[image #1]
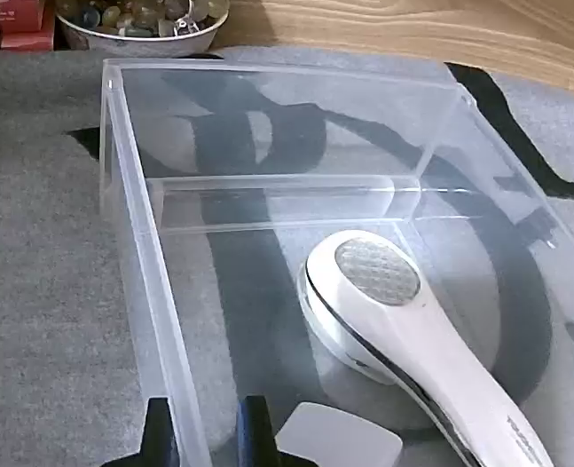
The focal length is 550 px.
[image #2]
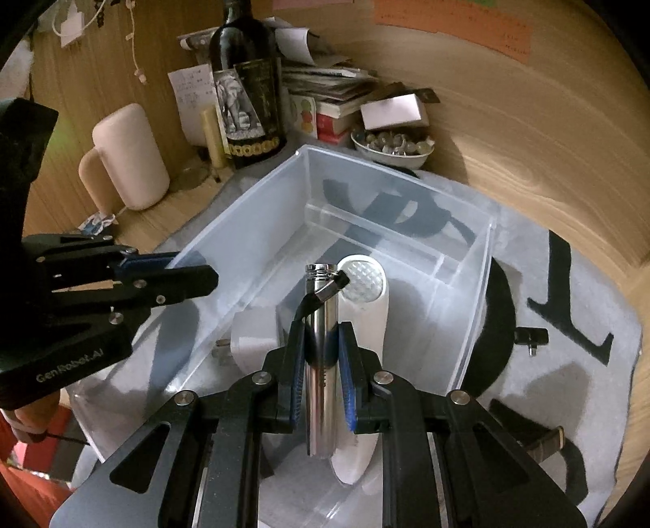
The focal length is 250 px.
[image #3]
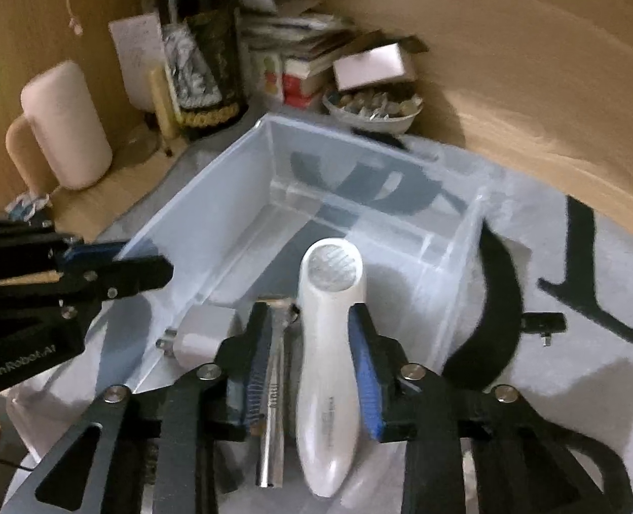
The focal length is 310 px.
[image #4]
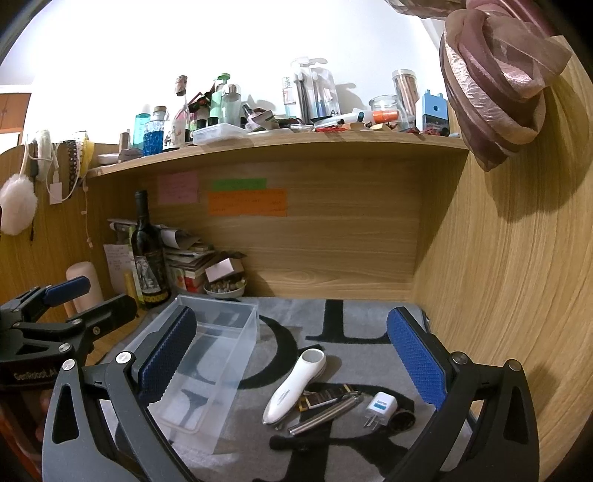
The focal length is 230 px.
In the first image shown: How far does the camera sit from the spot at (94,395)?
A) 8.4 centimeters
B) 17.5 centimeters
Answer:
B) 17.5 centimeters
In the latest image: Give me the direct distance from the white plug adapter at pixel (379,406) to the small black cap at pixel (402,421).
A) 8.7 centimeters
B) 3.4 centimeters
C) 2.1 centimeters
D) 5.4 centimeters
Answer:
D) 5.4 centimeters
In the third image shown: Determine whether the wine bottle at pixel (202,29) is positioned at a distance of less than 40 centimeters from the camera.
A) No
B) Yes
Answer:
B) Yes
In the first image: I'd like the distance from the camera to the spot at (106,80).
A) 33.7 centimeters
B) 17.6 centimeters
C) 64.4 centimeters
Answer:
B) 17.6 centimeters
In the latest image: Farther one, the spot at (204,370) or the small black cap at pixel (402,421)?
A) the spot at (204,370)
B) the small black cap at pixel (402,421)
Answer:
A) the spot at (204,370)
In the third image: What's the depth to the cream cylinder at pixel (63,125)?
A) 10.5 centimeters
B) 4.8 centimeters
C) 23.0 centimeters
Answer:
C) 23.0 centimeters
